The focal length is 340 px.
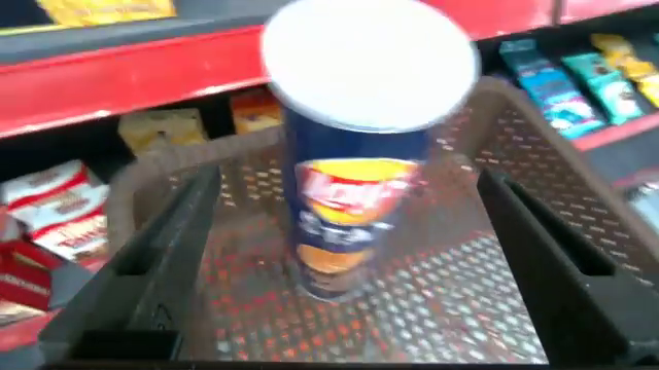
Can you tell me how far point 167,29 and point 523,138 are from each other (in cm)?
31.0

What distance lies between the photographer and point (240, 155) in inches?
10.01

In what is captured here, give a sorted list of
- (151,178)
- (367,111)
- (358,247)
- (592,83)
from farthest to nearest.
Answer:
(592,83)
(151,178)
(358,247)
(367,111)

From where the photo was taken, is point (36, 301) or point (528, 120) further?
point (36, 301)

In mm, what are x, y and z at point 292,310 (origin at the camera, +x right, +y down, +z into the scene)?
(-28, 102, 274)

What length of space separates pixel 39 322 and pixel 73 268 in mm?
87

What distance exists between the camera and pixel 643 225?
0.245 metres

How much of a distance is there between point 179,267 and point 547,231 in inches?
3.73

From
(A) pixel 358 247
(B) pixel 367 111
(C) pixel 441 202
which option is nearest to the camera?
(B) pixel 367 111

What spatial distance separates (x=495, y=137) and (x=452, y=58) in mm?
266

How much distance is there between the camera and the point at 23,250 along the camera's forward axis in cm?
47.5

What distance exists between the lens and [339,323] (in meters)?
0.271

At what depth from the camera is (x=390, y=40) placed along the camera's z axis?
0.357ft

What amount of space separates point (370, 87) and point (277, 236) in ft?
0.708

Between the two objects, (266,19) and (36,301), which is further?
(36,301)

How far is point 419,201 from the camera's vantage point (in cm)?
33.8

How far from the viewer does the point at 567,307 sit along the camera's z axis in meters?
0.075

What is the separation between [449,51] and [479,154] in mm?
280

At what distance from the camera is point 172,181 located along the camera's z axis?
9.63 inches

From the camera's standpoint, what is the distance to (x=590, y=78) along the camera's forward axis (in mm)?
945

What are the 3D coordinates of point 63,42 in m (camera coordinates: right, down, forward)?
(-0.161, -0.089, 0.201)

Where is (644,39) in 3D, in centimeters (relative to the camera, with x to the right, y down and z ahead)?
(102.2, -48.0, 105.8)
